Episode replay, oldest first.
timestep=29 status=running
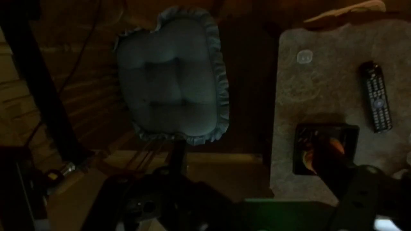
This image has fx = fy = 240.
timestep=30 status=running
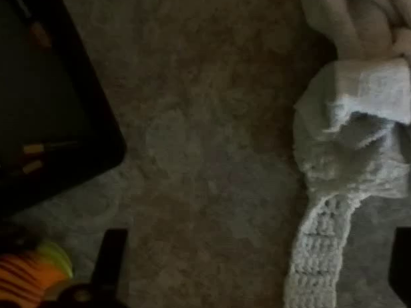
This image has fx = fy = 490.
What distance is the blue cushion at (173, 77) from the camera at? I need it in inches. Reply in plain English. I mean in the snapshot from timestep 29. Its depth is about 33.6 inches.
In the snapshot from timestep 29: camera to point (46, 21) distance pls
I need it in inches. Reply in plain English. Maybe 24.7 inches.
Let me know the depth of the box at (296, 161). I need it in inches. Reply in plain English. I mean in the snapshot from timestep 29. The box at (296, 161) sits about 29.5 inches away.
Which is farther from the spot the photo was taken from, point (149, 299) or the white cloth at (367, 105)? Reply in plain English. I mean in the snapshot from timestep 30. Point (149, 299).
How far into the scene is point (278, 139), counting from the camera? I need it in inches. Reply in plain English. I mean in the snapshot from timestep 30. The depth is 14.9 inches.
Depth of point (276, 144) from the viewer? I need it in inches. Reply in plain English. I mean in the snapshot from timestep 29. 30.0 inches, roughly.
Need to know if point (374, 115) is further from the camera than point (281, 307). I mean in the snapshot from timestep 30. nope
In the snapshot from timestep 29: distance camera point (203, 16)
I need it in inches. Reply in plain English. Estimated at 29.8 inches.
